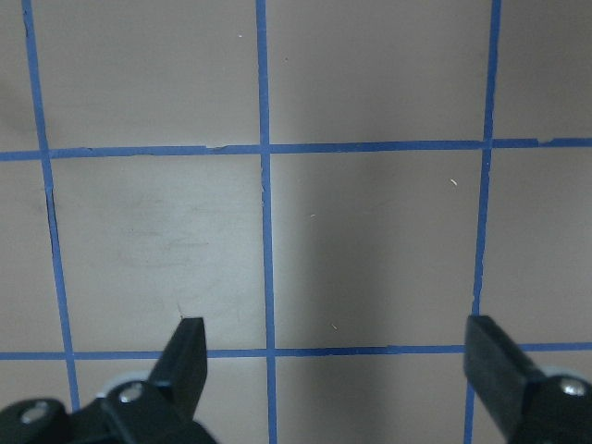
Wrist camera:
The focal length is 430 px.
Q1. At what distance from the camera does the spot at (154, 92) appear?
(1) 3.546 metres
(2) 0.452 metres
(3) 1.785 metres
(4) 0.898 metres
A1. 2

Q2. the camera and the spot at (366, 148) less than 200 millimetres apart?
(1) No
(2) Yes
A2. 1

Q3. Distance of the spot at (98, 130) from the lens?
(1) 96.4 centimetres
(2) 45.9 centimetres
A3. 2

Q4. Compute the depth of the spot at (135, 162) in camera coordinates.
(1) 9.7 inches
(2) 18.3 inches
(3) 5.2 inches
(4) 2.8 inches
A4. 2

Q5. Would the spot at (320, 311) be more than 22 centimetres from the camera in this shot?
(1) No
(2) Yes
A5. 2

